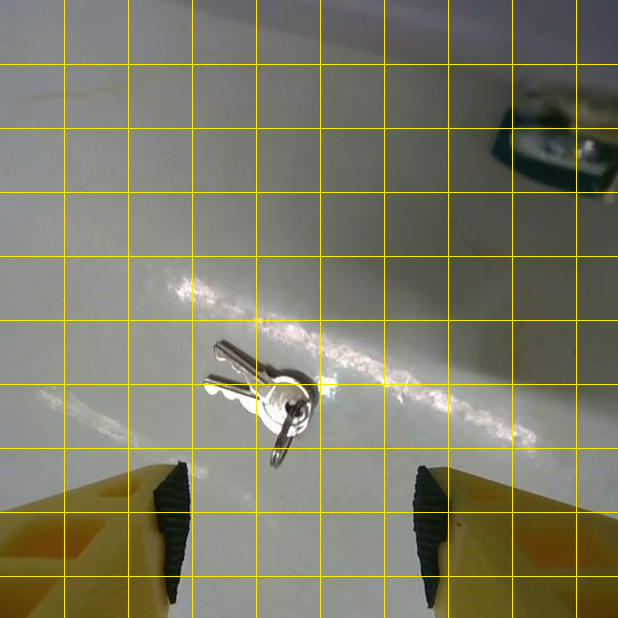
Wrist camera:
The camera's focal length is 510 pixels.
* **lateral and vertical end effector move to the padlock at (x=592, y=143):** 52mm to the right and 59mm up
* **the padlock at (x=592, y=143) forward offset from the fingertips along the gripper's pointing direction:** 26mm
